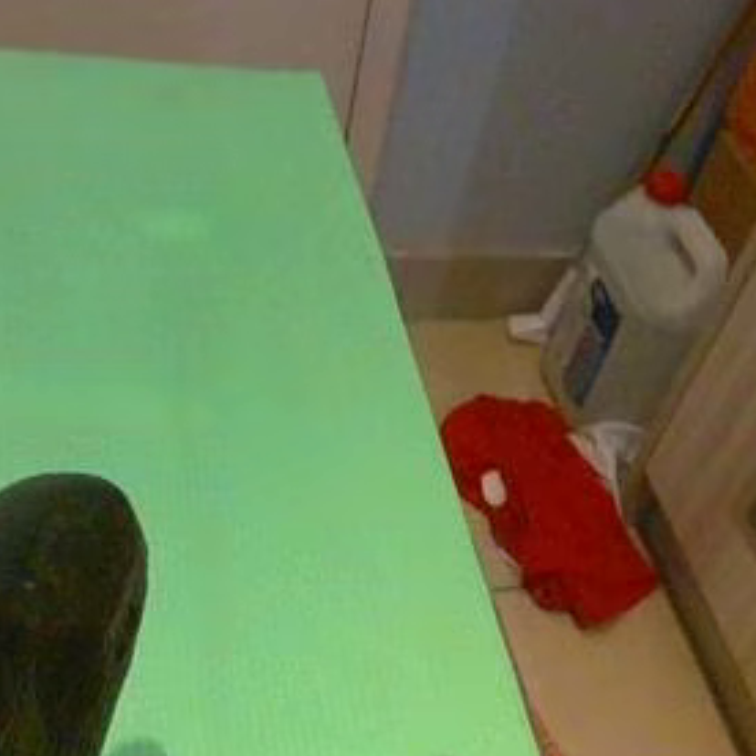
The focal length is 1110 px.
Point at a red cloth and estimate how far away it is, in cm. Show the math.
Location: (562, 532)
Edges: (474, 399), (614, 615)
Size in the image = sqrt((614 - 474)**2 + (615 - 399)**2) = 257 px
Real size ~ 24.2 cm
Distance from the camera = focal length * real size / size in the image = 1110 * 24.2 / 257 = 104.5 cm
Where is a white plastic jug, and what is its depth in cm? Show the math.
Location: (647, 288)
Edges: (592, 419), (687, 197)
Size in the image = sqrt((687 - 592)**2 + (419 - 197)**2) = 241 px
Real size ~ 21.7 cm
Distance from the camera = focal length * real size / size in the image = 1110 * 21.7 / 241 = 99.9 cm
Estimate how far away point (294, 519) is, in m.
0.338
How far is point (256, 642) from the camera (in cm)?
30.3
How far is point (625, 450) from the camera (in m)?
1.017
